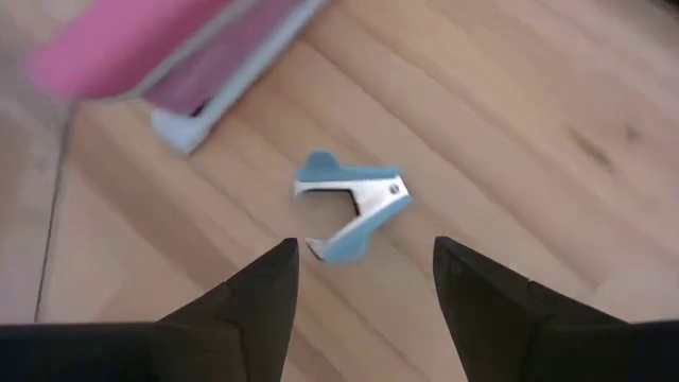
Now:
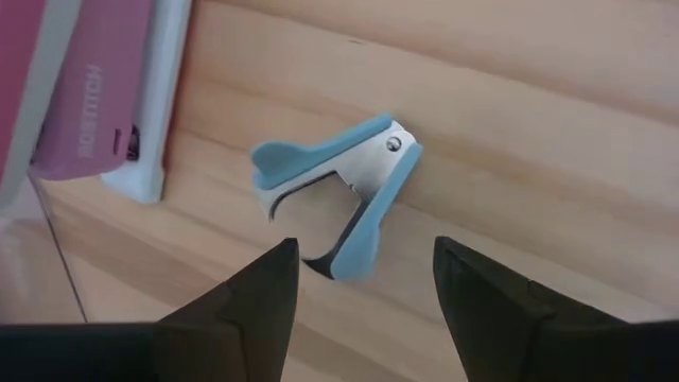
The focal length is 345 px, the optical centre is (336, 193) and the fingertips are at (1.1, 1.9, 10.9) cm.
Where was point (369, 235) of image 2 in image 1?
[358, 239]
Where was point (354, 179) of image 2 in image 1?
[360, 201]
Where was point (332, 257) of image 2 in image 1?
[327, 245]
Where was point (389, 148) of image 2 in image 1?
[390, 190]
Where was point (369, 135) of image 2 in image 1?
[381, 176]
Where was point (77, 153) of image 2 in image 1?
[173, 92]
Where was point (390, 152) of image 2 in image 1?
[390, 193]
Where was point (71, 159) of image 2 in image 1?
[171, 95]
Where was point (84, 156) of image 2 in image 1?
[177, 97]
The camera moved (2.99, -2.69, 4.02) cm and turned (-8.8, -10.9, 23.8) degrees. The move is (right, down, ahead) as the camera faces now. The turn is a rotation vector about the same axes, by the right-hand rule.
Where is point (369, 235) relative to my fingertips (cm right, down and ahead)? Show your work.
In image 1: (358, 239)
Lens distortion: small
With the camera's turn undone = (358, 239) rotated by (8.8, 10.9, -23.8) degrees = (430, 161)
Shift in y = 161 − 235 = -74 px
Pixels from centre = 161 − 193 = -32 px
Depth = (focal length × move down − pixels from centre × move ahead) ÷ shift = (345 × (-2.69) − (-32) × 4.02) ÷ (-74) = (-928.05 − (-128.64)) ÷ (-74) = -799.41 ÷ (-74) = 10.8 cm
Right of the camera = (x − centre x) × depth ÷ focal length = (369 − 336) × 10.8 ÷ 345 = 1.0 cm
Down from the camera = (y − centre y) × depth ÷ focal length = (235 − 193) × 10.8 ÷ 345 = 1.3 cm
Offset = (right, down, depth) − fingertips = (1.0, 1.3, 10.8) − (1.1, 1.9, 10.9) = (-0.1, -0.6, -0.1) cm
Between the fingers? yes
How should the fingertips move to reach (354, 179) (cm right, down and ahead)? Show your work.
In image 1: (360, 201)
Lens distortion: small
With the camera's turn undone = (360, 201) rotated by (8.8, 10.9, -23.8) degrees = (417, 124)
Shift in x = 417 − 354 = 63 px
Pixels from centre = 417 − 336 = 81 px
Depth = (focal length × move right − pixels from centre × move ahead) ÷ shift = (345 × 2.99 − 81 × 4.02) ÷ 63 = (1031.55 − 325.62) ÷ 63 = 705.93 ÷ 63 = 11.2 cm
Right of the camera = (x − centre x) × depth ÷ focal length = (354 − 336) × 11.2 ÷ 345 = 0.6 cm
Down from the camera = (y − centre y) × depth ÷ focal length = (179 − 193) × 11.2 ÷ 345 = -0.5 cm
Offset = (right, down, depth) − fingertips = (0.6, -0.5, 11.2) − (1.1, 1.9, 10.9) = (-0.5, -2.4, 0.3) cm
Between the fingers? no
